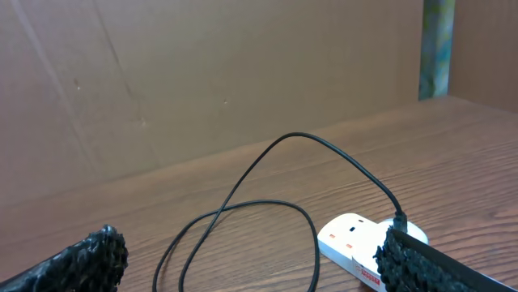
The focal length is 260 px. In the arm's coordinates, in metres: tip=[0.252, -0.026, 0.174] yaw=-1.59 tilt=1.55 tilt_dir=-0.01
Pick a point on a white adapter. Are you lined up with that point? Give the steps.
White adapter: pixel (351, 236)
Spot straight below the gripper: below the image
Offset right in the image: about 0.071 m
Offset up in the image: about 0.147 m
Image right, in the arm's axes = (cos(yaw), sin(yaw)) = (cos(-1.59), sin(-1.59)) = (-0.019, -1.000)
Image up, in the arm's axes = (-sin(yaw), cos(yaw)) = (1.000, -0.019)
Move = offset right * image right + offset up * image up = 0.071 * (-0.019, -1.000) + 0.147 * (1.000, -0.019) = (0.146, -0.074) m
Target = tip + move = (0.252, -0.026) + (0.146, -0.074) = (0.398, -0.100) m
Length of the move = sqrt(0.146^2 + (-0.074)^2) = 0.164 m
Lined up (within 0.02 m)? 0.164 >= 0.02, so no
